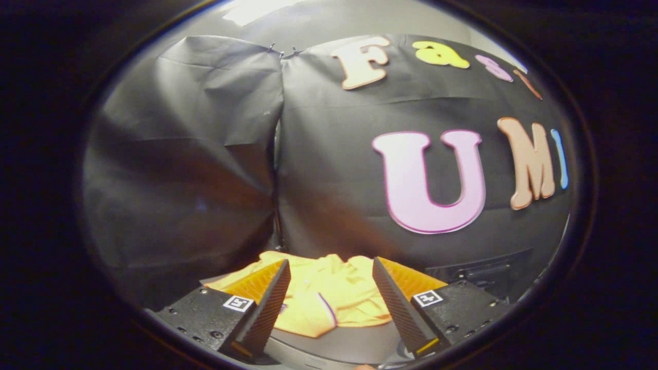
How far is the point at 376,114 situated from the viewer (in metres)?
0.412

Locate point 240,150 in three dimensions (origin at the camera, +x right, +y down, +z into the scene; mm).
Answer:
(-242, -123, 382)

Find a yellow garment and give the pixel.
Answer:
(329, 298)

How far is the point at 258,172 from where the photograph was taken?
16.91 inches

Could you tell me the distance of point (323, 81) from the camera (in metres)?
0.479

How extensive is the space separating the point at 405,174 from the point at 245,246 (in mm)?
472

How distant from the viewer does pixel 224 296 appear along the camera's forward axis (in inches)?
2.27

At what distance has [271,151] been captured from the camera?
47.6 cm

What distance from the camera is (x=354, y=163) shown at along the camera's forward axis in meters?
0.429

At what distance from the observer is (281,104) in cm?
50.8

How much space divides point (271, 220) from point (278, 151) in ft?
0.826

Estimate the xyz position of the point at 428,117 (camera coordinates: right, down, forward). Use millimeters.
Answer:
(255, -226, 356)

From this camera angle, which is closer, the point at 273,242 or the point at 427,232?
the point at 427,232

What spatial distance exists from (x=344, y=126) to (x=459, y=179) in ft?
1.139

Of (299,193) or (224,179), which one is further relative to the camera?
(299,193)

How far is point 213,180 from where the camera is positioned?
1.058ft

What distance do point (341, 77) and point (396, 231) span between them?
1.911 feet
